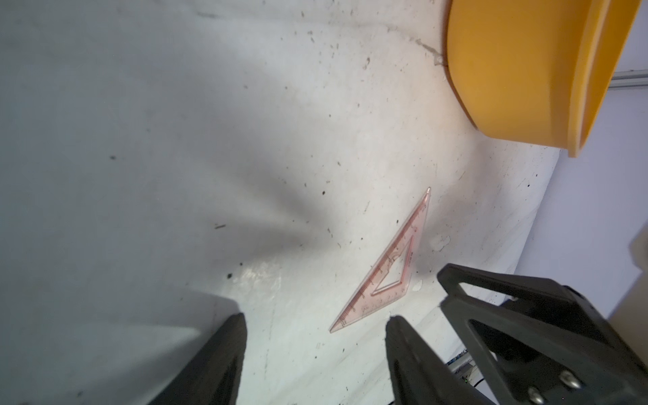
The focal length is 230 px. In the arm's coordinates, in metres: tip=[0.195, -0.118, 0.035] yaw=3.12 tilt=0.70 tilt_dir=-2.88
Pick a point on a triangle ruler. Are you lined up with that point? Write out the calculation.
Triangle ruler: at (372, 297)
Spot straight below the gripper: (289, 297)
Offset right in the image: about 0.068 m
Offset up in the image: about -0.034 m
Image right, in the arm's axes = (cos(yaw), sin(yaw)) = (cos(3.12), sin(3.12)) = (-1.000, 0.022)
Image up, in the arm's axes = (-sin(yaw), cos(yaw)) = (-0.022, -1.000)
Move = offset right * image right + offset up * image up = 0.068 * (-1.000, 0.022) + (-0.034) * (-0.022, -1.000) = (-0.067, 0.035) m
Goal = tip + move = (0.195, -0.118) + (-0.067, 0.035) = (0.128, -0.083) m
Length of the move = sqrt((-0.067)^2 + 0.035^2) = 0.076 m
Lined up (within 0.02 m)? 0.076 >= 0.02, so no
